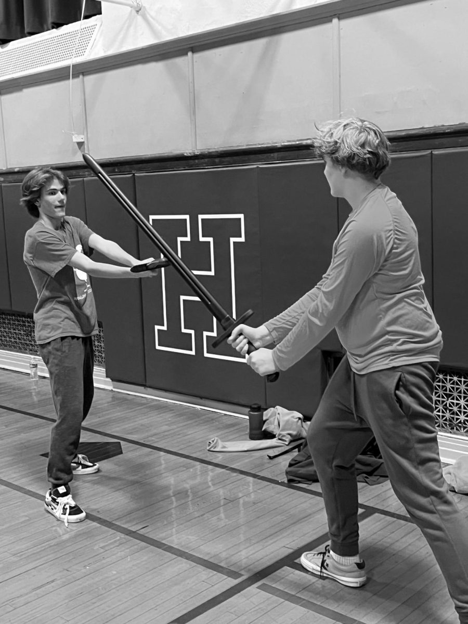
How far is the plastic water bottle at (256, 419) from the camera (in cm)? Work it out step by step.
Endpoints: (255, 403), (256, 440)
True span: about 22.3 cm
Apparent span = sqrt((256 - 255)^2 + (440 - 403)^2) = 37 px
Focal length: about 700 px
Distance from the camera = focal length * true span / apparent span = 700 * 22.3 / 37 = 421.9 cm
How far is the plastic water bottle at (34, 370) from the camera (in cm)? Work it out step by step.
Endpoints: (32, 357), (34, 379)
True span: about 19.7 cm
Apparent span = sqrt((34 - 32)^2 + (379 - 357)^2) = 22 px
Distance from the camera = focal length * true span / apparent span = 700 * 19.7 / 22 = 626.8 cm
